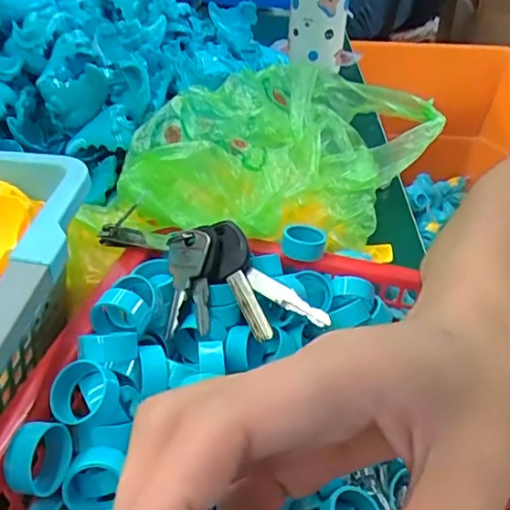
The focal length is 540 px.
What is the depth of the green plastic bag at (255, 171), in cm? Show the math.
Edge pixels: (78, 211), (434, 140)
Real span: about 26.9 cm
Span in pixels = sqrt((434 - 78)^2 + (211 - 140)^2) = 363 px
Depth = focal length * real span / span in pixels = 540 * 26.9 / 363 = 40.0 cm
